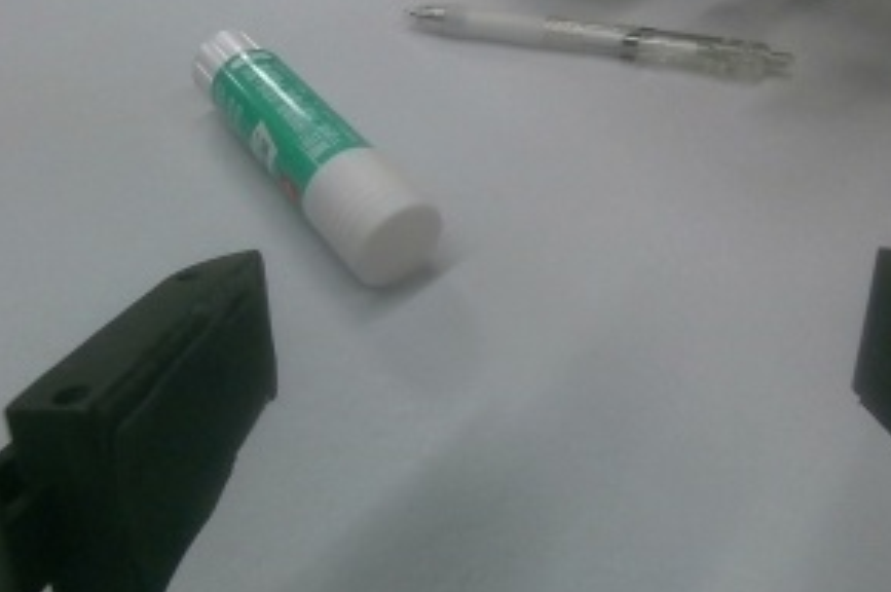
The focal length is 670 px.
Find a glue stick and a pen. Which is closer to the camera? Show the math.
Glue stick: pixel (374, 220), depth ~ 15.8 cm
Pen: pixel (729, 60), depth ~ 26.2 cm
Compare the depths: 15.8 < 26.2
Closer: glue stick
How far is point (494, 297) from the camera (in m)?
0.174
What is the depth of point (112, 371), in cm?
6.2
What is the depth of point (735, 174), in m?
0.216
